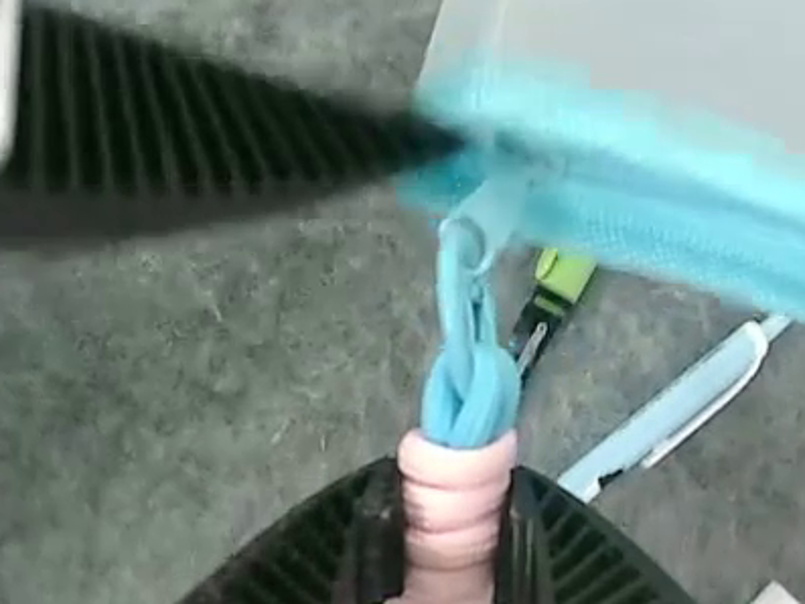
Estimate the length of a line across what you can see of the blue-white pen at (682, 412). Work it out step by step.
Physical size ≈ 1.6 cm
Edge pixels: (662, 389), (696, 429)
Size in the image = √((696 − 662)² + (429 − 389)²) = 52 px
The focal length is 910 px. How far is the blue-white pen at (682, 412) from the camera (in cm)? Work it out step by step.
Distance from the camera = focal length × physical size / size in the image = 910 × 1.6 / 52 = 28.0 cm
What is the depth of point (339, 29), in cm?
24.6
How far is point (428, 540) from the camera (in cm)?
12.2
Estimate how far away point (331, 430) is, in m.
0.254
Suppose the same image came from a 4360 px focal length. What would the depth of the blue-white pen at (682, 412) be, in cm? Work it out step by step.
Distance from the camera = focal length × physical size / size in the image = 4360 × 1.6 / 52 = 134.2 cm
